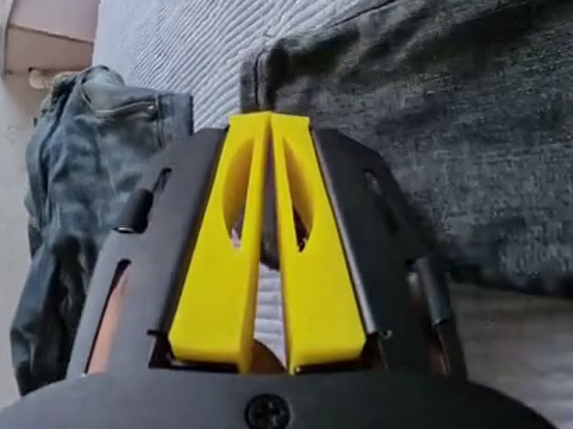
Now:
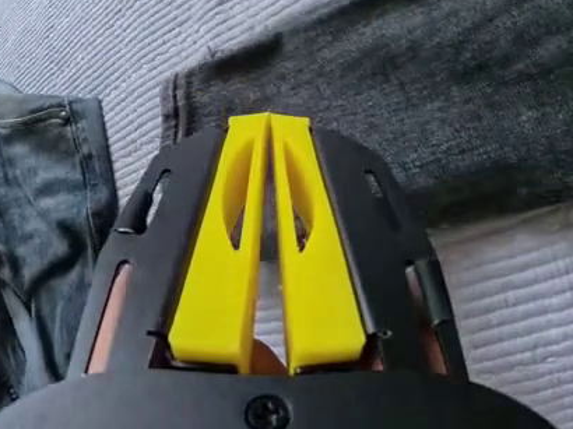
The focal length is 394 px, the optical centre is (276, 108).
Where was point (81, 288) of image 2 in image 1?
hidden
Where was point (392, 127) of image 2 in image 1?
[495, 161]
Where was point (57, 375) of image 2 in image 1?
hidden
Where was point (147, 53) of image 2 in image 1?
[232, 45]
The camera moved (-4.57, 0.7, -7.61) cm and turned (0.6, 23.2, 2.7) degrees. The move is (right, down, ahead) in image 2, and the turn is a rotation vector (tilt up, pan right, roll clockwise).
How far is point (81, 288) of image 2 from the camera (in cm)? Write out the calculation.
Same point in image 1: hidden, so can't triangulate
Depth by eye ≈ 34.3 cm
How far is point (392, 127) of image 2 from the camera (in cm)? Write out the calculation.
Same point in image 1: (495, 161)
Lens distortion: too large to triangulate
Depth by eye ≈ 23.0 cm
